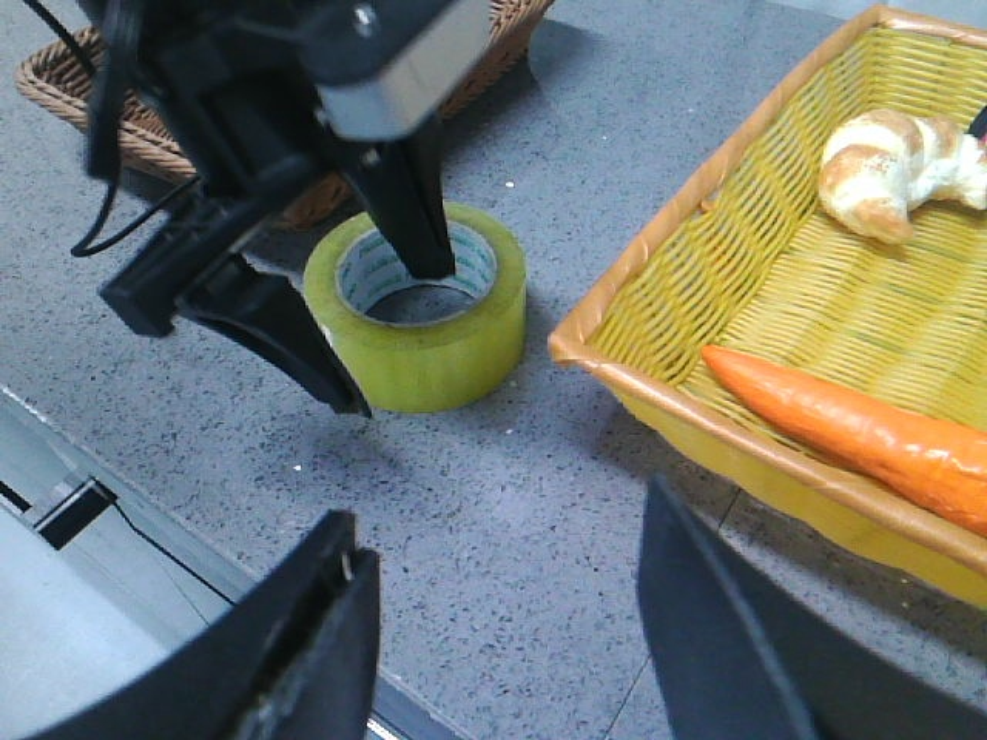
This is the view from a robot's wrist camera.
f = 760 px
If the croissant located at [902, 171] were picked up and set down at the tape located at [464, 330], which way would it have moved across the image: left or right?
left
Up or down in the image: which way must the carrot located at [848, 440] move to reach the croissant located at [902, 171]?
up
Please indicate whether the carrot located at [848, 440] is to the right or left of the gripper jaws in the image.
right
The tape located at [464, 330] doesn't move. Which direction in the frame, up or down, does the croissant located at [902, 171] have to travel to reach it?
down
